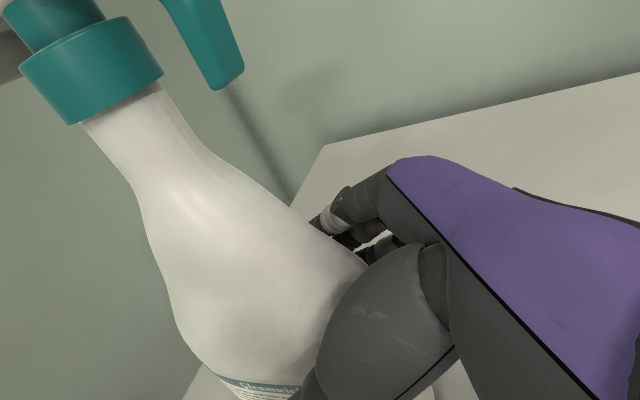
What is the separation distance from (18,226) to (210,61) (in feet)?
1.070

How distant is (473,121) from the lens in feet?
1.379

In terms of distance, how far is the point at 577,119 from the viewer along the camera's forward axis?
1.133 feet

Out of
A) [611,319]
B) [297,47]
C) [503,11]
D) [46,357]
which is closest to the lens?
[611,319]

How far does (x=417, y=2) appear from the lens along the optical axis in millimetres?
415

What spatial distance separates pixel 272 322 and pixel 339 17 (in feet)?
1.400

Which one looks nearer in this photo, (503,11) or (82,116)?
(82,116)

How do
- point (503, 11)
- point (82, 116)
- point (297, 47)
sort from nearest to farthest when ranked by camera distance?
point (82, 116) → point (503, 11) → point (297, 47)

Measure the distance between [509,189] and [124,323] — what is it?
16.00 inches

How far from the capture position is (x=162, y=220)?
0.384 ft

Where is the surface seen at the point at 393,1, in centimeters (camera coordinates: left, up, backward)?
(-8.8, 23.6, -42.2)

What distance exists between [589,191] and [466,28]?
0.246 meters

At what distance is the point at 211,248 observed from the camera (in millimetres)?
119

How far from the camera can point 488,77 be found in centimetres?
44.4

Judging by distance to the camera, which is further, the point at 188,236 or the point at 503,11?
the point at 503,11

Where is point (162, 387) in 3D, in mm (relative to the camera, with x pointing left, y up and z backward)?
(180, -214, -404)

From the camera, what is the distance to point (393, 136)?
47.3 centimetres

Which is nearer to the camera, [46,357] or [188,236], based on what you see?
[188,236]

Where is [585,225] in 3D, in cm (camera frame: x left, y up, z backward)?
(-4.6, -0.4, -6.1)

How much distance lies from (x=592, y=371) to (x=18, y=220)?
396 mm

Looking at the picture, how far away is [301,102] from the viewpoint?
54.6 cm

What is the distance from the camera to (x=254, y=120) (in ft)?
1.952
